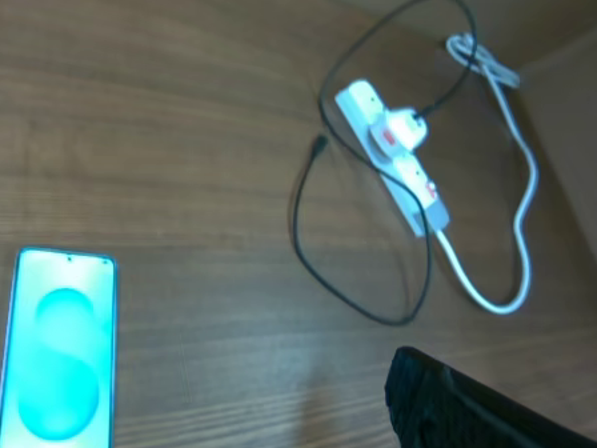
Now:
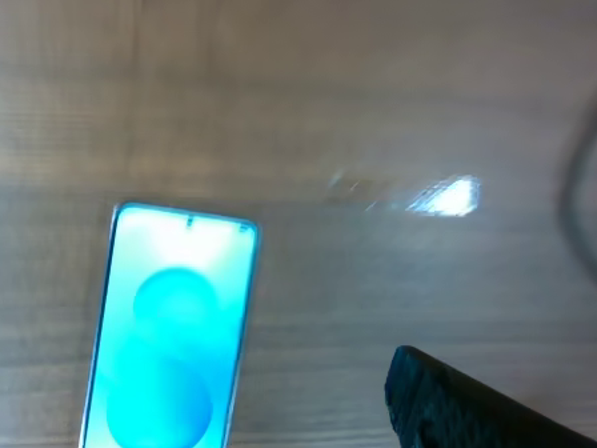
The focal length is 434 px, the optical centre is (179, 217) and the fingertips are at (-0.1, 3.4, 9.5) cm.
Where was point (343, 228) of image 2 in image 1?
[171, 264]
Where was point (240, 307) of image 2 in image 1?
[111, 315]
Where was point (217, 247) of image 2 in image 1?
[90, 274]
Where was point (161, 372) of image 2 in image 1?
[59, 367]
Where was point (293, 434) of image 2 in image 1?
[161, 414]
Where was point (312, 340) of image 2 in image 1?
[164, 340]
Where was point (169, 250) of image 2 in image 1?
[58, 276]
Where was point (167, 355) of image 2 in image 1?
[62, 352]
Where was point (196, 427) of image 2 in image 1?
[88, 410]
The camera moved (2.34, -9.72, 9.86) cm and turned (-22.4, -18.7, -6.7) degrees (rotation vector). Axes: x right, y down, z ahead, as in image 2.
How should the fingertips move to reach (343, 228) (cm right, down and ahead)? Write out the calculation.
Match in image 1: (171, 264)
Lens distortion: small
With the camera's turn undone = (171, 264) rotated by (22.4, 18.7, 6.7) degrees = (326, 95)
Disparity in y = 95 − 228 = -133 px
Pixels from centre = 95 − 217 = -122 px
Depth = (focal length × move down − pixels from centre × move ahead) ÷ disparity = (434 × (-9.72) − (-122) × 9.86) ÷ (-133) = (-4218.48 − (-1202.92)) ÷ (-133) = -3015.56 ÷ (-133) = 22.7 cm
Right of the camera = (x − centre x) × depth ÷ focal length = (343 − 179) × 22.7 ÷ 434 = 8.6 cm
Down from the camera = (y − centre y) × depth ÷ focal length = (228 − 217) × 22.7 ÷ 434 = 0.6 cm
From the fingertips = (right, down, depth) − fingertips = (8.6, 0.6, 22.7) − (-0.1, 3.4, 9.5) = (8.7, -2.8, 13.2) cm
Between the fingers? no
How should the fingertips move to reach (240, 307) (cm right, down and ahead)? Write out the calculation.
Match in image 1: (111, 315)
Lens distortion: small
With the camera's turn undone = (111, 315) rotated by (22.4, 18.7, 6.7) degrees = (255, 142)
Disparity in y = 142 − 307 = -165 px
Pixels from centre = 142 − 217 = -75 px
Depth = (focal length × move down − pixels from centre × move ahead) ÷ disparity = (434 × (-9.72) − (-75) × 9.86) ÷ (-165) = (-4218.48 − (-739.5)) ÷ (-165) = -3478.98 ÷ (-165) = 21.1 cm
Right of the camera = (x − centre x) × depth ÷ focal length = (240 − 179) × 21.1 ÷ 434 = 3.0 cm
Down from the camera = (y − centre y) × depth ÷ focal length = (307 − 217) × 21.1 ÷ 434 = 4.4 cm
From the fingertips = (right, down, depth) − fingertips = (3.0, 4.4, 21.1) − (-0.1, 3.4, 9.5) = (3.1, 1.0, 11.6) cm
Between the fingers? no
